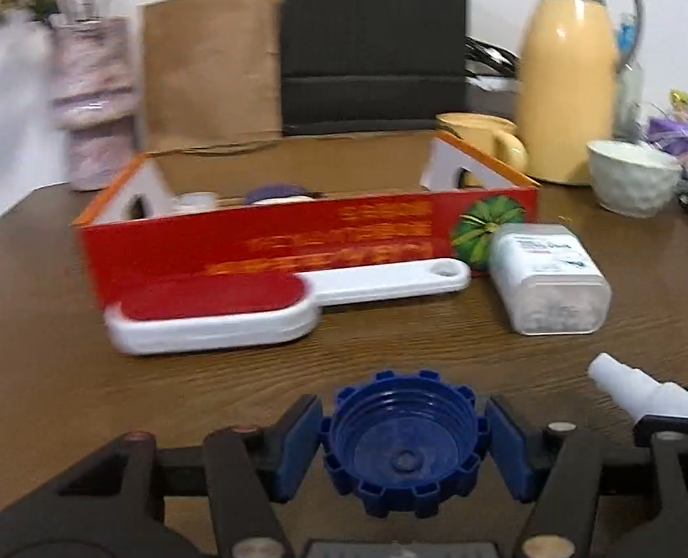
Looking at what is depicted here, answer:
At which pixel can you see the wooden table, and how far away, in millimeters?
(44, 373), 270 millimeters

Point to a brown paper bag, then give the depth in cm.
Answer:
(210, 68), 63.1 cm

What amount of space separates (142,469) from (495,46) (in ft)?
2.527

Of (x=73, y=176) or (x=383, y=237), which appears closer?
(x=383, y=237)

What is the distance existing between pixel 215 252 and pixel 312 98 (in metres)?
0.388

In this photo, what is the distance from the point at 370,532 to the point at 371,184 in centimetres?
42.0

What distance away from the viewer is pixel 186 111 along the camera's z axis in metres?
0.652

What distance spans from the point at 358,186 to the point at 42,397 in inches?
15.37

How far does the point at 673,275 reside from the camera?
1.165ft

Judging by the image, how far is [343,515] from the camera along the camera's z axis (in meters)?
0.183

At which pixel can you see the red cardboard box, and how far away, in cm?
(309, 241), 32.1 cm

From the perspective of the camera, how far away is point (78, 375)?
0.880 feet

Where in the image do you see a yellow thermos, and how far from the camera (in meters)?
(572, 68), 0.523 meters

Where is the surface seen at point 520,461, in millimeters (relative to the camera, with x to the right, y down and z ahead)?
(40, 42, 103)

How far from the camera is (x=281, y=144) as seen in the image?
51.1cm

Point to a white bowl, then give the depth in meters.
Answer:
[631,178], 0.451 meters

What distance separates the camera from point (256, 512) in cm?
7.2

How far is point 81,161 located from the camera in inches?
24.45

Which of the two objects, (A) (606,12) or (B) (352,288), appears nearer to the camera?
(B) (352,288)

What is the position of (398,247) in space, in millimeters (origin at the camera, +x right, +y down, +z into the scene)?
(36, -21, 335)

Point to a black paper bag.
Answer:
(376, 35)

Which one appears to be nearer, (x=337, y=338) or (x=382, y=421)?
(x=382, y=421)

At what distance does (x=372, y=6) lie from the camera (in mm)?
583
